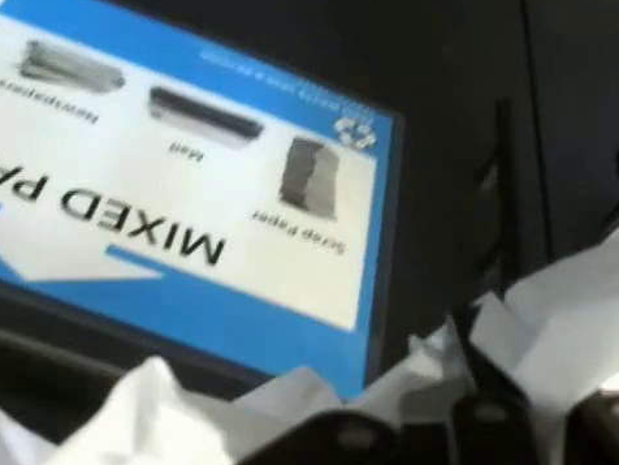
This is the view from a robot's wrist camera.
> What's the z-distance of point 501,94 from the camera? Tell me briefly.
Close to 0.618 m.
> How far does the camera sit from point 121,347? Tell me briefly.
Approximately 0.361 m.
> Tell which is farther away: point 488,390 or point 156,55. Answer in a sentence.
Point 156,55 is more distant.
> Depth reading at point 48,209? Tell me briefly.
Close to 0.398 m.
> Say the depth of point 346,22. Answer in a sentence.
I'd estimate 0.612 m.
